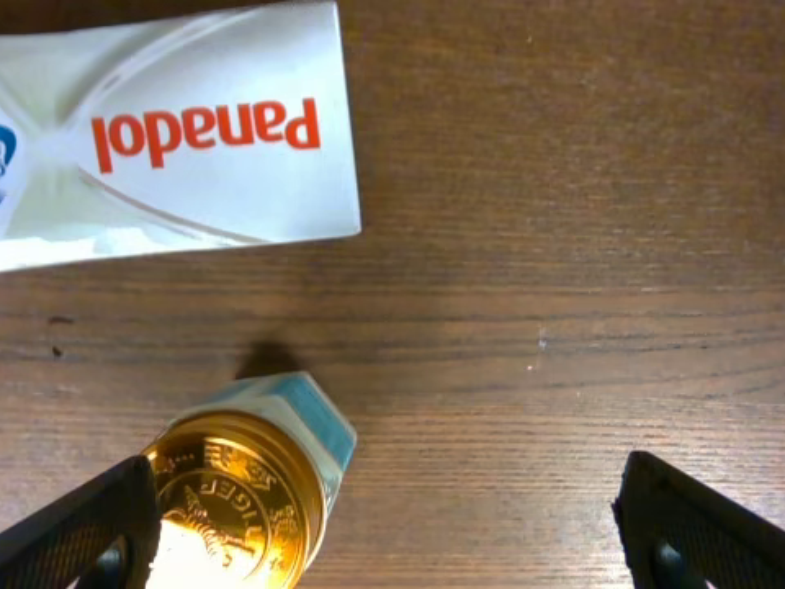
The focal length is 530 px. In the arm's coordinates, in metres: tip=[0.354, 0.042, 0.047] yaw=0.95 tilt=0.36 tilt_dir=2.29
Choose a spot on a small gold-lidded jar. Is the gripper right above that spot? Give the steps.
Small gold-lidded jar: pixel (249, 457)
Spot straight below the gripper: (372, 390)
Gap right in the image: about -0.025 m
Gap up in the image: about 0.003 m
Image right, in the arm's axes = (cos(yaw), sin(yaw)) = (cos(0.95), sin(0.95)) = (0.582, 0.813)
Image up, in the arm's axes = (-sin(yaw), cos(yaw)) = (-0.813, 0.582)
Move = gap right * image right + gap up * image up = -0.025 * (0.582, 0.813) + 0.003 * (-0.813, 0.582) = (-0.017, -0.019) m
New position = tip + move = (0.354, 0.042) + (-0.017, -0.019) = (0.337, 0.023) m
Distance to move = sqrt((-0.017)^2 + (-0.019)^2) = 0.025 m
Lined up (within 0.02 m)? 0.025 >= 0.02, so no
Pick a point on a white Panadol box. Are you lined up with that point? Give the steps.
White Panadol box: pixel (148, 138)
Spot straight below the gripper: (372, 390)
Gap right in the image: about -0.050 m
Gap up in the image: about 0.064 m
Image right, in the arm's axes = (cos(yaw), sin(yaw)) = (cos(0.95), sin(0.95)) = (0.582, 0.813)
Image up, in the arm's axes = (-sin(yaw), cos(yaw)) = (-0.813, 0.582)
Move = gap right * image right + gap up * image up = -0.050 * (0.582, 0.813) + 0.064 * (-0.813, 0.582) = (-0.081, -0.003) m
New position = tip + move = (0.354, 0.042) + (-0.081, -0.003) = (0.273, 0.039) m
Distance to move = sqrt((-0.081)^2 + (-0.003)^2) = 0.081 m
Lined up (within 0.02 m)? 0.081 >= 0.02, so no
